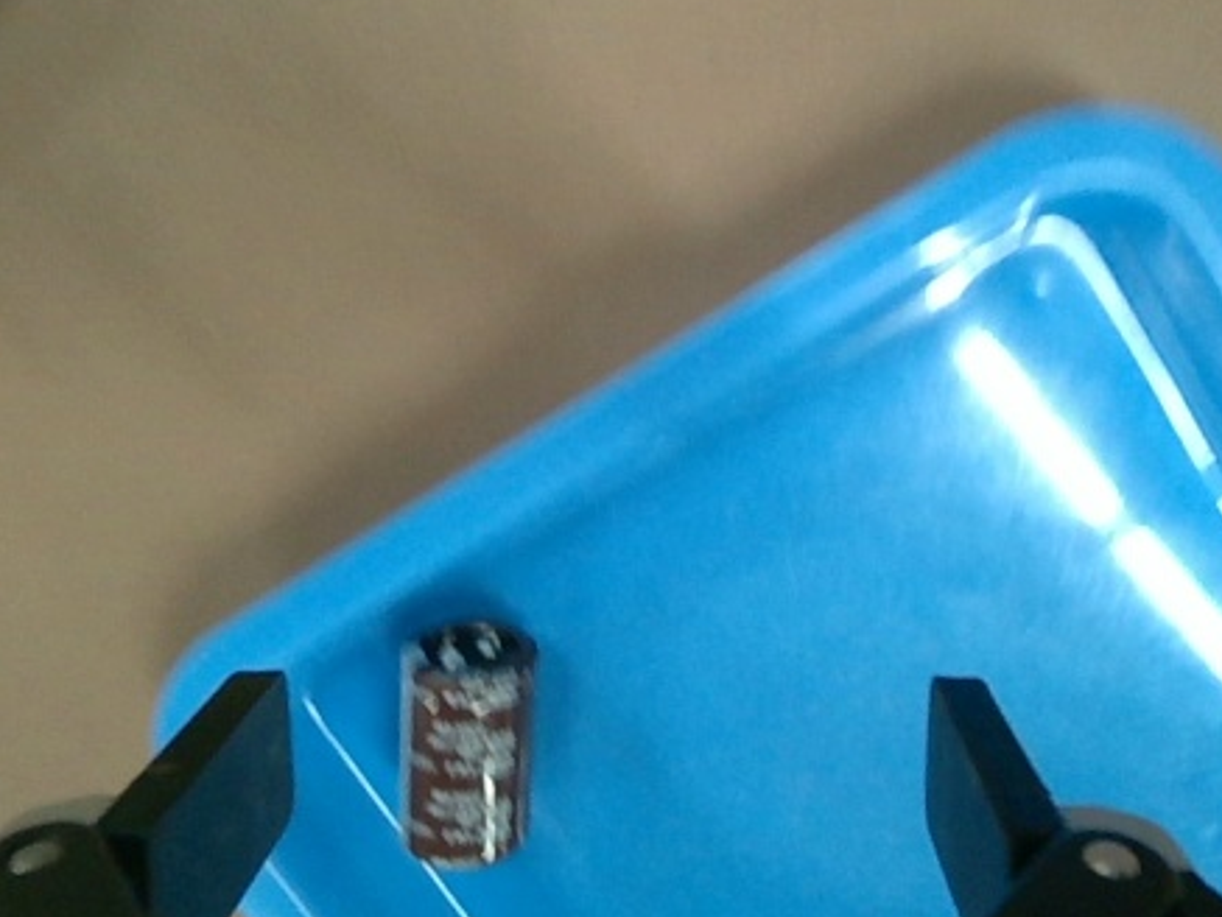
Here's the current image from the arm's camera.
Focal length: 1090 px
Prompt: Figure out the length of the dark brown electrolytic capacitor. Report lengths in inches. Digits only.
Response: 2

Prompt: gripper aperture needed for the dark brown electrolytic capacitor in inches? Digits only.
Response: 1

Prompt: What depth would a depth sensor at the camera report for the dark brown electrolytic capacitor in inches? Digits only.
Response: 9

